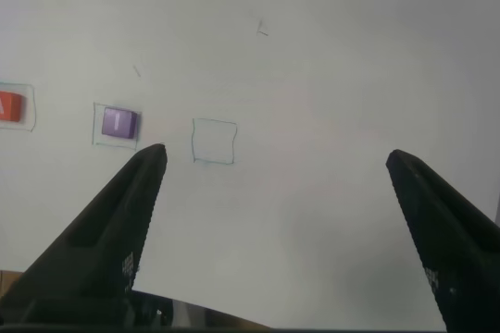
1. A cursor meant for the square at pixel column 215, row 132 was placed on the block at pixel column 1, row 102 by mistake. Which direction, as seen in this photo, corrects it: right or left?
Right.
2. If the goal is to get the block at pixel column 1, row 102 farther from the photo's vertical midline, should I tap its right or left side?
Right.
